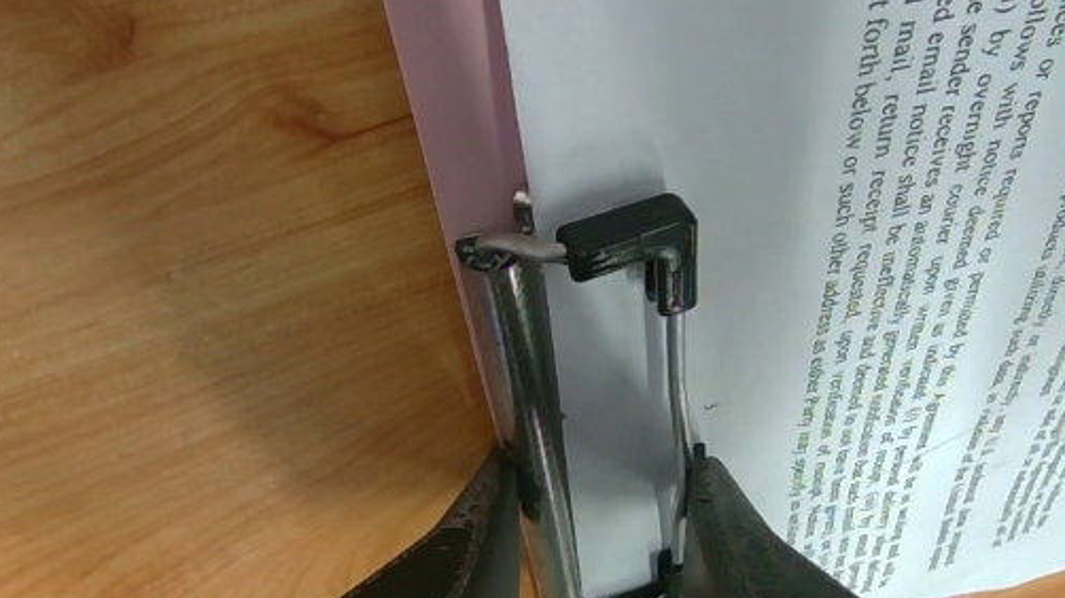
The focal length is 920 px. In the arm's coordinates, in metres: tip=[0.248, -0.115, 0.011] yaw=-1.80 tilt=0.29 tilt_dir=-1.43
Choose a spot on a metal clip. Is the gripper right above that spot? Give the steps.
Metal clip: at (590, 378)
Where the gripper would land: (606, 470)
Gap right in the image ≈ -0.004 m
Gap up in the image ≈ 0.024 m
Image right, in the arm's axes = (cos(yaw), sin(yaw)) = (cos(-1.80), sin(-1.80)) = (-0.227, -0.974)
Image up, in the arm's axes = (-sin(yaw), cos(yaw)) = (0.974, -0.227)
Move = gap right × image right + gap up × image up = -0.004 × (-0.227, -0.974) + 0.024 × (0.974, -0.227) = (0.024, -0.002) m
Target = tip + move = (0.248, -0.115) + (0.024, -0.002) = (0.272, -0.117) m
Distance to move = √(0.024² + (-0.002)²) = 0.024 m
Lined up (within 0.02 m)? 0.024 ≥ 0.02, so no
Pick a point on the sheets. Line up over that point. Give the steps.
Sheets: at (972, 81)
Where the gripper would land: (606, 470)
Gap right in the image ≈ 0.047 m
Gap up in the image ≈ 0.062 m
Image right, in the arm's axes = (cos(yaw), sin(yaw)) = (cos(-1.80), sin(-1.80)) = (-0.227, -0.974)
Image up, in the arm's axes = (-sin(yaw), cos(yaw)) = (0.974, -0.227)
Move = gap right × image right + gap up × image up = 0.047 × (-0.227, -0.974) + 0.062 × (0.974, -0.227) = (0.050, -0.060) m
Target = tip + move = (0.248, -0.115) + (0.050, -0.060) = (0.298, -0.175) m
Distance to move = √(0.050² + (-0.060)²) = 0.078 m
Lined up to begin with (within 0.02 m)? 0.078 ≥ 0.02, so no
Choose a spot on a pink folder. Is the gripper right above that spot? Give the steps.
Pink folder: at (431, 39)
Where the gripper would land: (606, 470)
Gap right in the image ≈ -0.019 m
Gap up in the image ≈ 0.075 m
Image right, in the arm's axes = (cos(yaw), sin(yaw)) = (cos(-1.80), sin(-1.80)) = (-0.227, -0.974)
Image up, in the arm's axes = (-sin(yaw), cos(yaw)) = (0.974, -0.227)
Move = gap right × image right + gap up × image up = -0.019 × (-0.227, -0.974) + 0.075 × (0.974, -0.227) = (0.077, 0.001) m
Target = tip + move = (0.248, -0.115) + (0.077, 0.001) = (0.325, -0.114) m
Distance to move = √(0.077² + 0.001²) = 0.077 m
Lined up (within 0.02 m)? 0.077 ≥ 0.02, so no
